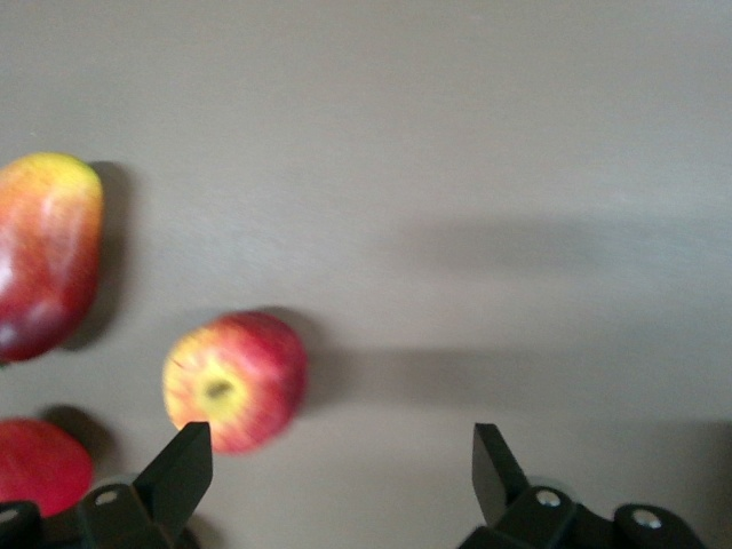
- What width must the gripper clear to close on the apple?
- 0.073 m
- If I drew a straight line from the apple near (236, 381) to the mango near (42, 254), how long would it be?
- 0.123 m
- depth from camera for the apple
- 0.209 m
